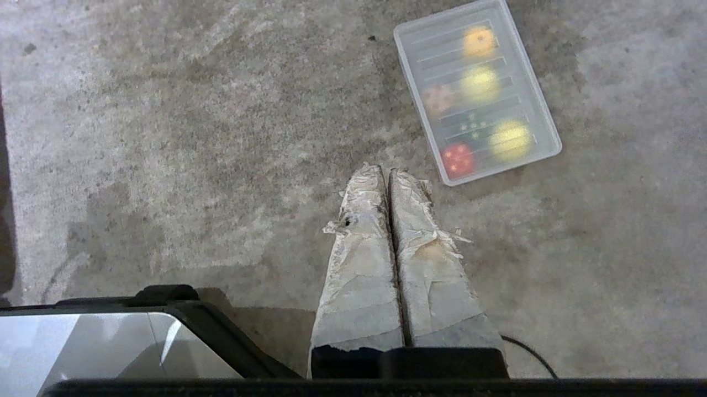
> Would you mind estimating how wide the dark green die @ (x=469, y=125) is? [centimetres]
4.9 centimetres
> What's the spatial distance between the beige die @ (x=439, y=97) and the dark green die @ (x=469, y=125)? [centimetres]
6.6 centimetres
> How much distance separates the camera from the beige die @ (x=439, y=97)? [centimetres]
57.2 centimetres
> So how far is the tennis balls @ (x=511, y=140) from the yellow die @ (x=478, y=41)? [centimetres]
17.3 centimetres
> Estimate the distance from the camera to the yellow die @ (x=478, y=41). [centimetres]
57.6 centimetres
